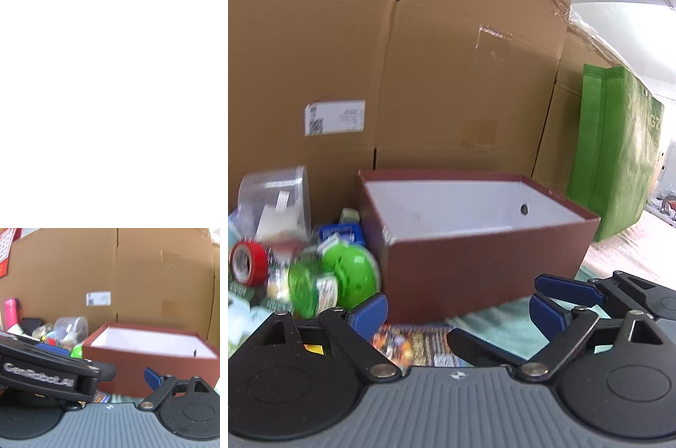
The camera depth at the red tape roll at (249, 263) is 17.6 cm.
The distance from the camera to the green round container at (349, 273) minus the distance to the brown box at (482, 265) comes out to -3.2 cm.
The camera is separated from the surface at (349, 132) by 30.2 cm.
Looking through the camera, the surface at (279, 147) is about 26.1 cm away.
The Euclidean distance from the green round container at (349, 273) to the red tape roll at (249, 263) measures 10.1 cm.
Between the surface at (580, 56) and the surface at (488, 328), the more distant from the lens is the surface at (580, 56).
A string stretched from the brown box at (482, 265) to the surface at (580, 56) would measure 50.9 cm.
